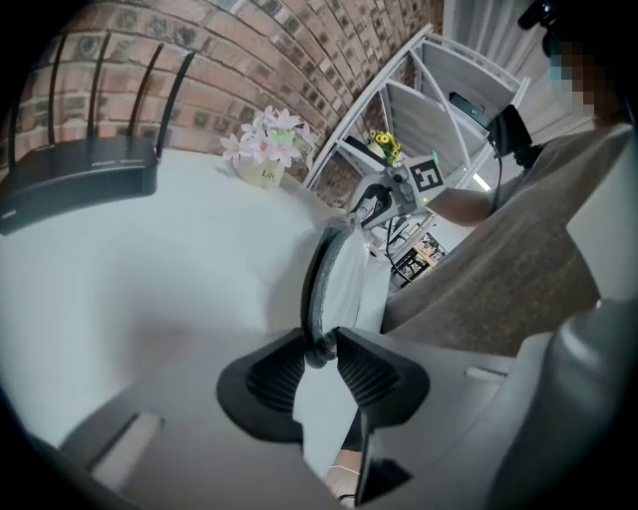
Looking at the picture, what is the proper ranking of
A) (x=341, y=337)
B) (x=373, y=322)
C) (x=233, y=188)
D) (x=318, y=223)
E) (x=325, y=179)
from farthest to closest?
(x=325, y=179) → (x=318, y=223) → (x=233, y=188) → (x=373, y=322) → (x=341, y=337)

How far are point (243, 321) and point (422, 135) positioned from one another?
4.194ft

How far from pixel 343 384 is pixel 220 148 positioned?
60.0 centimetres

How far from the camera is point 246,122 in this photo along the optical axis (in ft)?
1.134

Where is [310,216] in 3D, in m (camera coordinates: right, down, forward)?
(-0.018, -0.101, 0.399)

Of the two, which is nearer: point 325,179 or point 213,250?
point 213,250

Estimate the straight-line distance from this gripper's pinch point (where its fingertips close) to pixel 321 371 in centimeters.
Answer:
6.4

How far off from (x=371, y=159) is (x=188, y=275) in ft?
2.391

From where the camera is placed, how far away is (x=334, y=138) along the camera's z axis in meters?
0.608

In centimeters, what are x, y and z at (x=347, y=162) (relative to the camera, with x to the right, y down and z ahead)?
(21.8, -65.6, 97.3)

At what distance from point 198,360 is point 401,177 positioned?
1.194ft

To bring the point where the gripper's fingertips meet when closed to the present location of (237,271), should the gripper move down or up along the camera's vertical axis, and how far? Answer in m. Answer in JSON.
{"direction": "up", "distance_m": 0.033}

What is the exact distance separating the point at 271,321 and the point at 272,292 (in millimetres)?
35

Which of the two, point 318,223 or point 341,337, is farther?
point 318,223

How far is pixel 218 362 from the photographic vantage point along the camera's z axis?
8.8 cm

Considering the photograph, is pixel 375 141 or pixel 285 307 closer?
pixel 285 307

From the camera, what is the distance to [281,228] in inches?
10.79

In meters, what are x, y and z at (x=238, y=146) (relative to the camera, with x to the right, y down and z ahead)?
(-0.160, -0.219, 0.248)

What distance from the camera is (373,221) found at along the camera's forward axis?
280mm

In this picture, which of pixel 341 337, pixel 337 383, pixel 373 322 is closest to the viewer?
pixel 341 337

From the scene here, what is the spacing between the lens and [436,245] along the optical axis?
307.6 cm

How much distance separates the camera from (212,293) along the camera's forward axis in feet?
0.406

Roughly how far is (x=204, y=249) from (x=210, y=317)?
0.268 feet

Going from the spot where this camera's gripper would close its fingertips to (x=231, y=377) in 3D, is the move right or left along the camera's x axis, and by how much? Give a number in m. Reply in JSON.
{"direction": "left", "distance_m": 0.041}

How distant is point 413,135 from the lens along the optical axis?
79.7 centimetres

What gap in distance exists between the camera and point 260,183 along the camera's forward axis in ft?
1.159

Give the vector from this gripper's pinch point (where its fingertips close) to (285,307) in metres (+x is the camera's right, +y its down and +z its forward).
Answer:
(-0.043, 0.007, 0.052)
